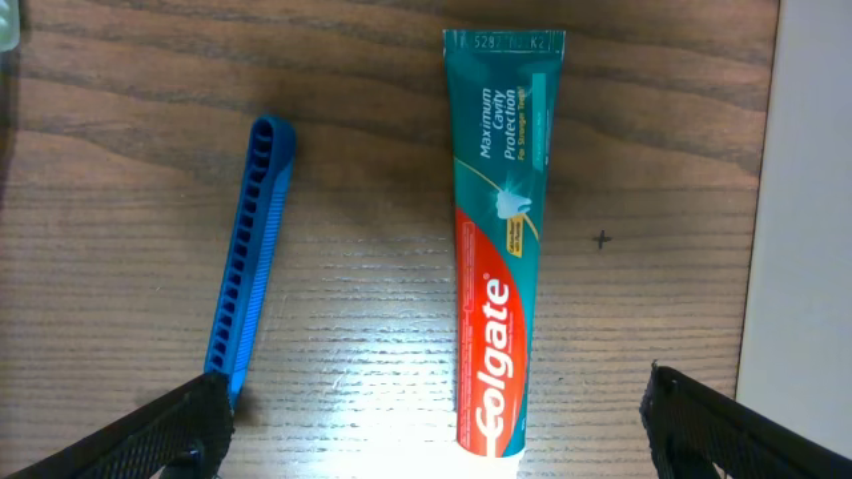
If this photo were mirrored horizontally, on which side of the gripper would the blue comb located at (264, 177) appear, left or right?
right

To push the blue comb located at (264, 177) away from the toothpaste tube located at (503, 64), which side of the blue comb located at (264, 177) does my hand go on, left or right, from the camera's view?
right

